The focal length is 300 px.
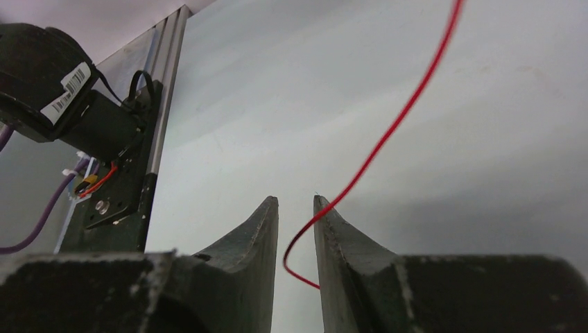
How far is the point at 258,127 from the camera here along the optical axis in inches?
10.37

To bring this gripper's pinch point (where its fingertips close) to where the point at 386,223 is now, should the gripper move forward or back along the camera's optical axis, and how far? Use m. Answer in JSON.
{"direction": "forward", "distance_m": 0.020}

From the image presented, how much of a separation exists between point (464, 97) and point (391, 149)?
5.5 centimetres

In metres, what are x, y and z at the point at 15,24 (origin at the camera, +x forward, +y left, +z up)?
(0.249, 0.236, 0.120)

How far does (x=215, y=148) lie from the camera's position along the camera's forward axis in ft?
0.909

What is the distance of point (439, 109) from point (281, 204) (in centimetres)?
12.1

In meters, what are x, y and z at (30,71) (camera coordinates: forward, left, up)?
(0.239, 0.215, 0.078)

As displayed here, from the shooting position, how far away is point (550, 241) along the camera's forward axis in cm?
13.1

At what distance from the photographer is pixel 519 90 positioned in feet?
0.564

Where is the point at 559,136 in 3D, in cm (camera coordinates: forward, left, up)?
(15.1, -13.4, 1.6)

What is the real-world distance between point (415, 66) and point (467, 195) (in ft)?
0.347

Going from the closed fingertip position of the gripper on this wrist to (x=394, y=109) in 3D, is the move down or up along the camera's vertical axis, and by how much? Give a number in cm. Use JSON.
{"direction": "up", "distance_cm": 5.8}

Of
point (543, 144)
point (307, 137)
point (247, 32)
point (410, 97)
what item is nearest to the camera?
point (543, 144)

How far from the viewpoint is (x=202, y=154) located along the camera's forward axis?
0.281 metres

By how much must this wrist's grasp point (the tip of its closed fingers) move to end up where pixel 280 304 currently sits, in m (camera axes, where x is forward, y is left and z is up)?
(0.025, 0.009, -0.063)

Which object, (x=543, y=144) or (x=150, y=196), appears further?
(x=150, y=196)

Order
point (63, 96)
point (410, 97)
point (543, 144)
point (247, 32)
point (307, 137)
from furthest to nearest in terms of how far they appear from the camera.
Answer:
1. point (247, 32)
2. point (63, 96)
3. point (307, 137)
4. point (410, 97)
5. point (543, 144)

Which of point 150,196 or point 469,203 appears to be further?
point 150,196

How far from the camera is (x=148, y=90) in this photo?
36.3cm

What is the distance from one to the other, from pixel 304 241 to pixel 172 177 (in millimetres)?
162

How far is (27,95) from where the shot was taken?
236 mm

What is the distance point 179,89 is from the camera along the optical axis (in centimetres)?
37.1

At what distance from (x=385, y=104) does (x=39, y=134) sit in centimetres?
29.6

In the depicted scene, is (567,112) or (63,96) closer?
(567,112)

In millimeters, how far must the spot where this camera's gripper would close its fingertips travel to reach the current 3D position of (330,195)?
52

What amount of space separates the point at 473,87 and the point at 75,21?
64.8 centimetres

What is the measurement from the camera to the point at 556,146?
14.9 centimetres
